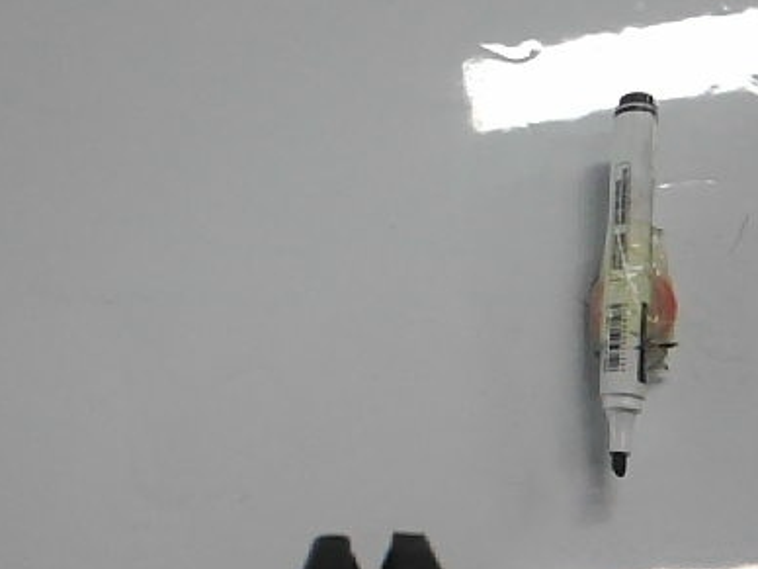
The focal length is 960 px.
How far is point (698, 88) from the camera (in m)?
0.38
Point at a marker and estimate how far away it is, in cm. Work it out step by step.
Pixel: (630, 223)
Edges: (620, 476), (633, 93)
Size in pixels = √((633 − 620)² + (476 − 93)²) = 383 px
True size ≈ 13.6 cm
Distance = focal length × true size ÷ size in pixels = 960 × 13.6 ÷ 383 = 34.1 cm
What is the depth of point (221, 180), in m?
0.38
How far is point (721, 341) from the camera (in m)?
0.34
